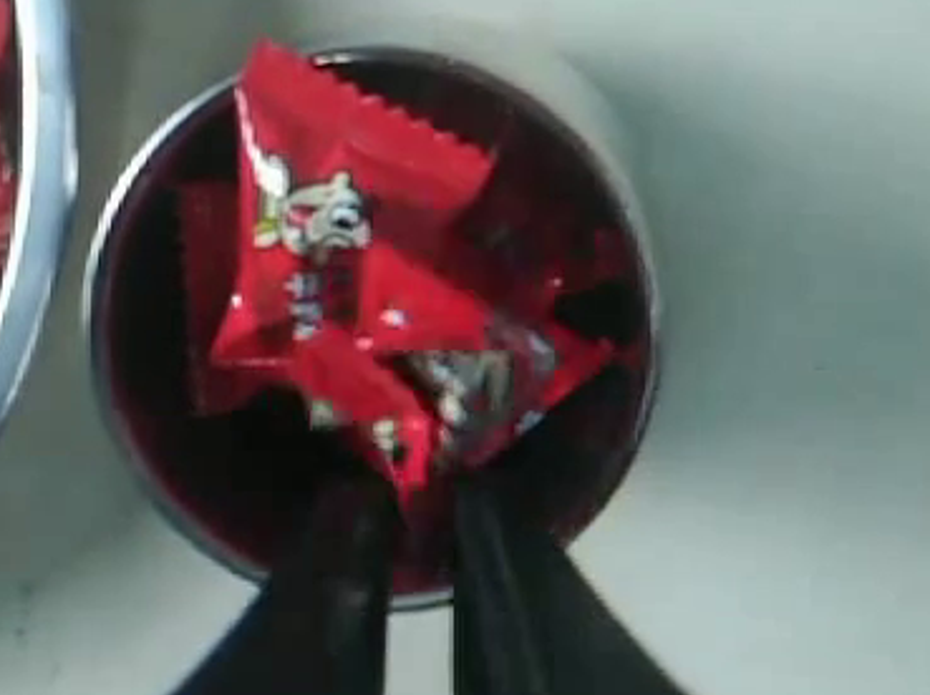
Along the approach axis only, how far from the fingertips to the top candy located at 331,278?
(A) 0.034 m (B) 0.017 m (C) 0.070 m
(B) 0.017 m
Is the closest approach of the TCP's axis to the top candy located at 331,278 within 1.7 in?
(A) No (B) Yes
(B) Yes
